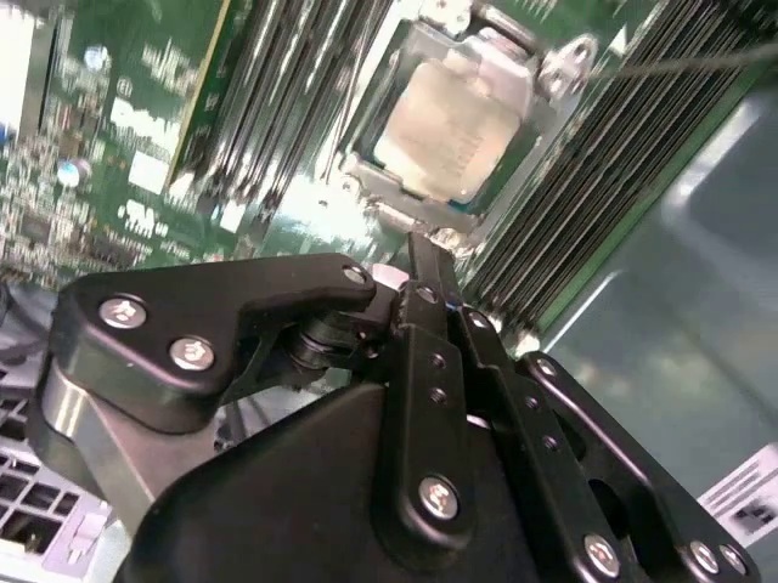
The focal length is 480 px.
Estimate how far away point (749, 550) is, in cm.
12.0
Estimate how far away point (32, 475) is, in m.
0.213
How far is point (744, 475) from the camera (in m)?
0.127
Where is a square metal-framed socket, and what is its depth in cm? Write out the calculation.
Pixel: (466, 102)
Endpoints: (360, 75), (542, 153)
Size in the image = √((542 - 360)² + (153 - 75)²) = 198 px
Real size ≈ 7.4 cm
Depth = focal length · real size / size in the image = 480 · 7.4 / 198 = 17.9 cm
